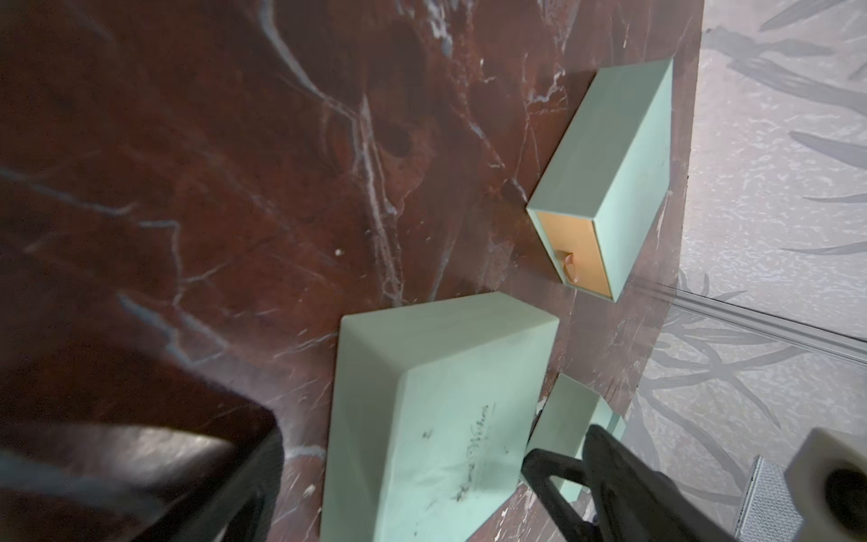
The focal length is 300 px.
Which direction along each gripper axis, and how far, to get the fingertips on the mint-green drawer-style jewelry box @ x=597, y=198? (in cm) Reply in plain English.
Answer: Go 7.6 cm to the right, 5.3 cm up and 7.5 cm forward.
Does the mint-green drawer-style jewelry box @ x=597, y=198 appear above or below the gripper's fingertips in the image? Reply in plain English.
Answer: In the image, the mint-green drawer-style jewelry box @ x=597, y=198 is above the gripper's fingertips.
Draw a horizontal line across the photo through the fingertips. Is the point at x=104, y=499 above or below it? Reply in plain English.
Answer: In the photo, the point at x=104, y=499 is below the fingertips.
